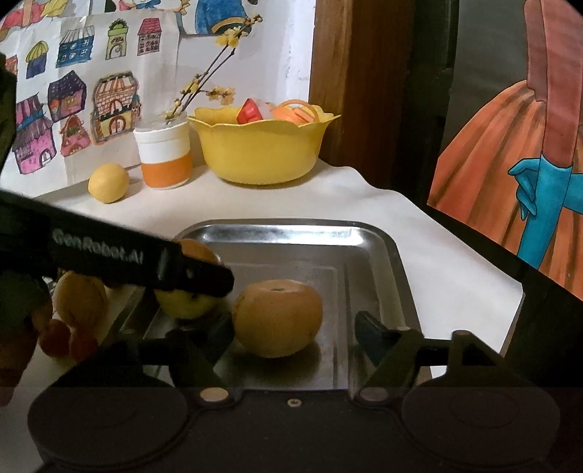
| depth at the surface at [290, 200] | 34.2 cm. |
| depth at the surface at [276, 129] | 28.4 cm. |
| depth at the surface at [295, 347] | 12.5 cm. |
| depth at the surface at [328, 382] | 14.2 cm. |
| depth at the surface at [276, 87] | 45.1 cm. |
